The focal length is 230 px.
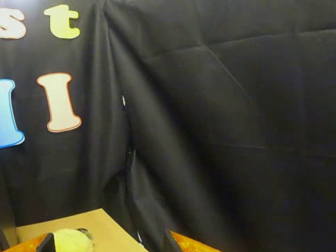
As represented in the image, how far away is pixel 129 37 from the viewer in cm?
95.7

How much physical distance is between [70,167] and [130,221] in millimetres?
438

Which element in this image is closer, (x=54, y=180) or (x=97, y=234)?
(x=97, y=234)

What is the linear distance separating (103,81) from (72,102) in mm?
200

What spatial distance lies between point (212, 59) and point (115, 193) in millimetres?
812

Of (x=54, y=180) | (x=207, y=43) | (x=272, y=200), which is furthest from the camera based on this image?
(x=54, y=180)

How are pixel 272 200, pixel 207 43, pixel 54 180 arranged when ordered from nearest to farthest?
1. pixel 272 200
2. pixel 207 43
3. pixel 54 180

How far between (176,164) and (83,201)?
19.10 inches

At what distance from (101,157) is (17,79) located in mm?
560

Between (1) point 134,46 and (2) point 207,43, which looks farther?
(1) point 134,46

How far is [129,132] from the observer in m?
1.05

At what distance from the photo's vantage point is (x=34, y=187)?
0.74 m

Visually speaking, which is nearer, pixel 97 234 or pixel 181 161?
pixel 97 234

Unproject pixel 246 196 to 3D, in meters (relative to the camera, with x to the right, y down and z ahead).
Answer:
(0.276, 0.253, 0.678)

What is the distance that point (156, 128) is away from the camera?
2.985ft

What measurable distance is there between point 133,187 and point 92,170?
0.22 meters

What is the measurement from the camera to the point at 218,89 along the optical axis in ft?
2.33

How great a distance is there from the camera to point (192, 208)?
816 millimetres

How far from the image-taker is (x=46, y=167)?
800 mm

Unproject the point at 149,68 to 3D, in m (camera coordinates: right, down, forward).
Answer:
(-0.065, -0.273, 0.892)

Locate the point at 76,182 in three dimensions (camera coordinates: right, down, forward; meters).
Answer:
(-0.404, 0.290, 0.898)

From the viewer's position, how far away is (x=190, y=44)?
751 mm

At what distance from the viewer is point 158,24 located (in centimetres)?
83.4
